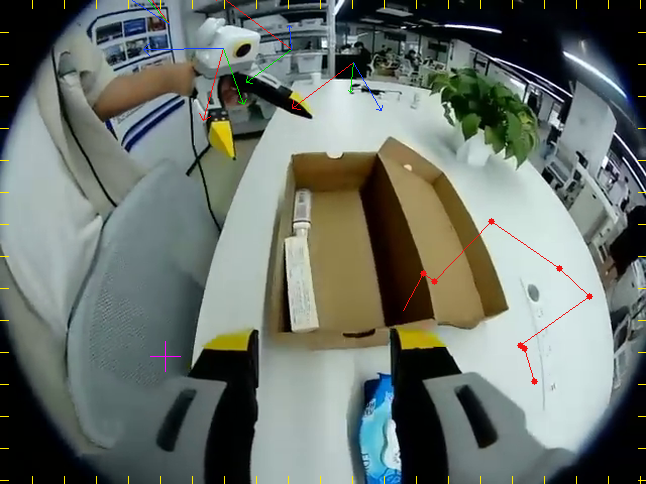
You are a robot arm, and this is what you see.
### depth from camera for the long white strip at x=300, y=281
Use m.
~0.23 m.

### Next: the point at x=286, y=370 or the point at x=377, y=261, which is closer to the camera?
The point at x=286, y=370.

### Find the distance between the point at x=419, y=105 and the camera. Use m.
~0.87 m.

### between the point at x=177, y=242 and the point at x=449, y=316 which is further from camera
The point at x=177, y=242.

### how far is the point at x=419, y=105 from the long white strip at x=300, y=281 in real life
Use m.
~1.12 m.

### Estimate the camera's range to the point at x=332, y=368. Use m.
~0.22 m.

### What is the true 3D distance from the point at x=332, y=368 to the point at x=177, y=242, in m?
~0.29 m.

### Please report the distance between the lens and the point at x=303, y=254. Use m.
~0.25 m.

